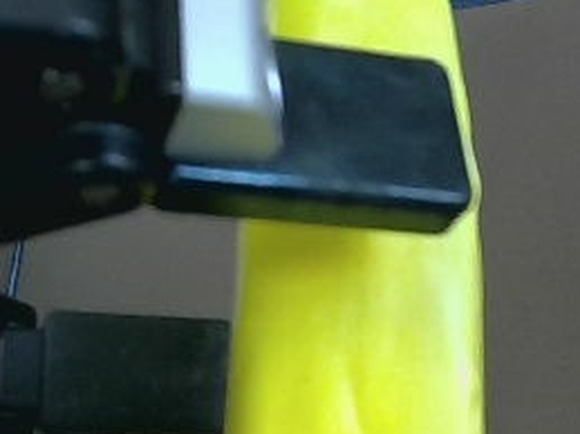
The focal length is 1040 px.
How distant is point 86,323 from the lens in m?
0.187

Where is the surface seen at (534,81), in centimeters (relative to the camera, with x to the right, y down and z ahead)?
(9.1, -5.1, 39.0)

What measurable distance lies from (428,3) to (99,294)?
1.287 feet

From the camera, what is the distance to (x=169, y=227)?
0.492m

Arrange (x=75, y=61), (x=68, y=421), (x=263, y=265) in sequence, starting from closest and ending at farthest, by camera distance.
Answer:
(x=75, y=61), (x=263, y=265), (x=68, y=421)

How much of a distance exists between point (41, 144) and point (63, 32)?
17 mm

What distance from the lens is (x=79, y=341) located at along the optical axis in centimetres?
18.6

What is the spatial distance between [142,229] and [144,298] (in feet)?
0.113

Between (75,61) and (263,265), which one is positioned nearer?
(75,61)

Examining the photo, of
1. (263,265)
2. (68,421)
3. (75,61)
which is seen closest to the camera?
(75,61)

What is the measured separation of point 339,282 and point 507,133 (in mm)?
281

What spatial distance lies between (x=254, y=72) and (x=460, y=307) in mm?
38

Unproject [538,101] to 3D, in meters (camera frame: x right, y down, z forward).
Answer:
(0.092, -0.043, 0.387)

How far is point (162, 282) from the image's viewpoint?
1.603 ft

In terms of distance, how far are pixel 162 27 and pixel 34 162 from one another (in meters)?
0.020

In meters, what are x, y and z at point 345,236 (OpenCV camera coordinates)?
(0.007, 0.002, 0.128)

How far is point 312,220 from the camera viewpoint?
0.121m

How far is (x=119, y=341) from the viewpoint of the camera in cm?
18.7

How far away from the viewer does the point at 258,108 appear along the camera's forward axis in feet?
0.366

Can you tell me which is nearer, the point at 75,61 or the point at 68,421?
the point at 75,61

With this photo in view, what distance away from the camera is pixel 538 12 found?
1.293 ft

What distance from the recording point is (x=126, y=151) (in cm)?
11.0
